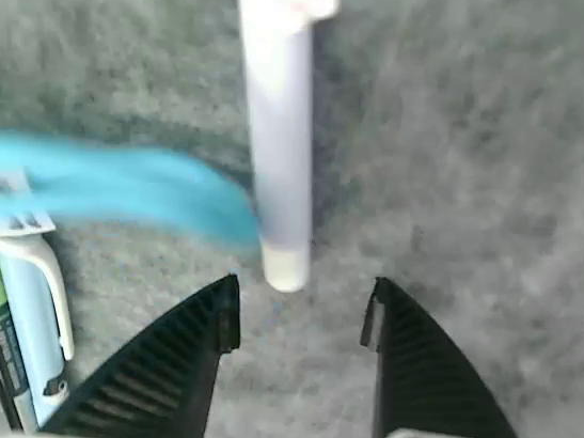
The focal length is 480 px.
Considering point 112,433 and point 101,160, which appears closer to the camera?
point 112,433

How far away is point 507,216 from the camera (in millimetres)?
115

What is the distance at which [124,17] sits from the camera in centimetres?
9.5

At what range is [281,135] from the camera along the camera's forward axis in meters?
0.101

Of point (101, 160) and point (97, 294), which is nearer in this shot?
point (101, 160)

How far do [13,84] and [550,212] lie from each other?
0.124m

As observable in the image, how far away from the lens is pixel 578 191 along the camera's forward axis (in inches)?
4.32

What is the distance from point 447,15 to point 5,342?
0.142 m

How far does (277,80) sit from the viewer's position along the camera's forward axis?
0.095 meters

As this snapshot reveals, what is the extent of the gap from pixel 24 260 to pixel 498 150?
0.380ft

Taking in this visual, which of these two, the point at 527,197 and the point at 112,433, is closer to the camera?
the point at 112,433

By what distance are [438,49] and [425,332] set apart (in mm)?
59

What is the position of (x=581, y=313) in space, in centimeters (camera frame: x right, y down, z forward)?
(7.7, 2.5, 12.9)

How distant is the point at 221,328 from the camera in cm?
11.4

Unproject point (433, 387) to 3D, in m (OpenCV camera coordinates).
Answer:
(0.027, 0.032, 0.092)

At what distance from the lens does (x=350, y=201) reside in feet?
0.380

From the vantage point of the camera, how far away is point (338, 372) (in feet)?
0.487
